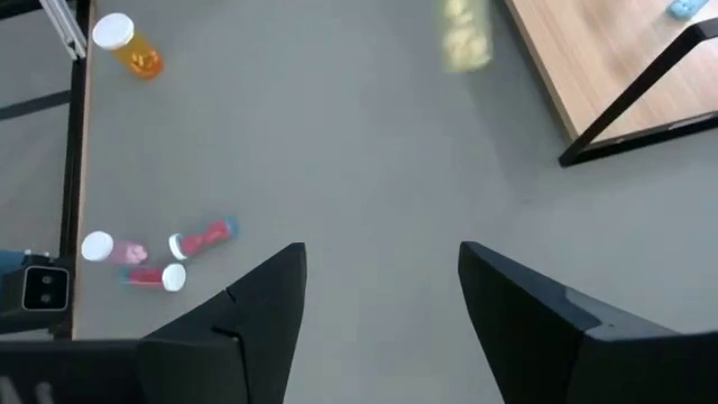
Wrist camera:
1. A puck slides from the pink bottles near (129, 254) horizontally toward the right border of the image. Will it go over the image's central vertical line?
yes
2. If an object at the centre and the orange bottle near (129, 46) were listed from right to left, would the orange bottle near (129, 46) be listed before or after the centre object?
after
